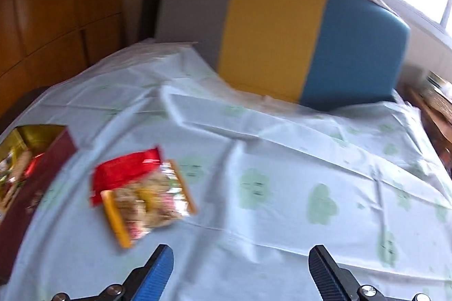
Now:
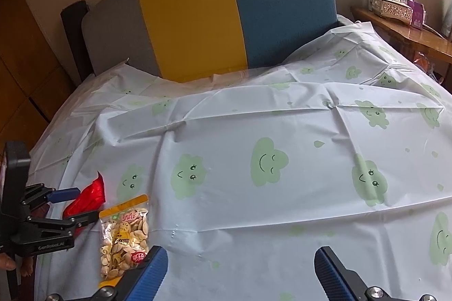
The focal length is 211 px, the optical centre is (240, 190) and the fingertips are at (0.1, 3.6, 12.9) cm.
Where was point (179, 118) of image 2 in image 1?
[253, 132]
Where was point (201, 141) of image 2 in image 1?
[269, 163]
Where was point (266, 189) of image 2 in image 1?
[316, 228]
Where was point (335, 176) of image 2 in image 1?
[366, 236]
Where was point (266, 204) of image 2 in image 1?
[314, 240]
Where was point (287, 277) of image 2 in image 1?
out of view
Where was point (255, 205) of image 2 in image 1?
[306, 238]
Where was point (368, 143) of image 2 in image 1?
[393, 218]
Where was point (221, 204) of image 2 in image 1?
[279, 227]
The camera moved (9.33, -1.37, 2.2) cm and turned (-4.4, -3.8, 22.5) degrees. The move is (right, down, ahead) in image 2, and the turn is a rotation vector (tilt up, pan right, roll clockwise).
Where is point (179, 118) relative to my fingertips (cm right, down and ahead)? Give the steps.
In image 1: (253, 132)
Lens distortion: too large to triangulate
Depth by eye ≈ 30.3 cm
Right of the camera ≈ -9.4 cm
Down from the camera ≈ -11.0 cm
From the fingertips = (right, down, depth) - fingertips = (-9.4, -11.0, 30.3) - (0.1, 3.6, 12.9) = (-9.5, -14.6, 17.4) cm
Between the fingers? no
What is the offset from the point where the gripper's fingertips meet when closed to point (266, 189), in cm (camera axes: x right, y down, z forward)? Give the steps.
In image 1: (316, 228)
Lens distortion: too large to triangulate
Depth by eye ≈ 22.6 cm
Right of the camera = (x - centre x) · depth / focal length = (266 - 240) · 22.6 / 211 = 2.8 cm
Down from the camera = (y - centre y) · depth / focal length = (189 - 190) · 22.6 / 211 = -0.1 cm
From the fingertips = (right, down, depth) - fingertips = (2.8, -0.1, 22.6) - (0.1, 3.6, 12.9) = (2.7, -3.7, 9.7) cm
Between the fingers? no
